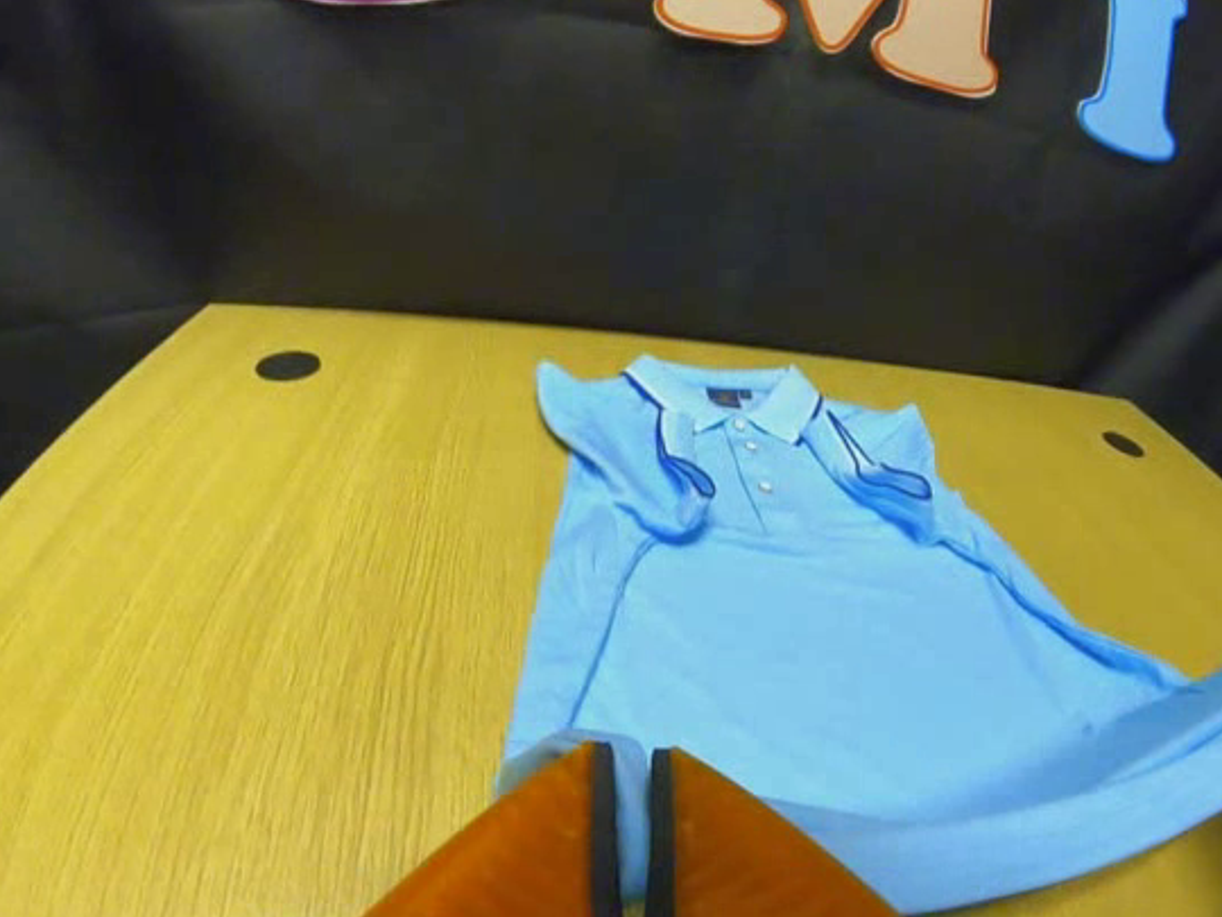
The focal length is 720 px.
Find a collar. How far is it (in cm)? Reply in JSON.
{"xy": [781, 408], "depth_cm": 55.0}
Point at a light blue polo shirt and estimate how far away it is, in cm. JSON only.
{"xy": [799, 628], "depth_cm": 35.1}
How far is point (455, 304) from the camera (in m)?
0.629
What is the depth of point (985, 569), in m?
0.410
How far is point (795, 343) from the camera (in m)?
0.685
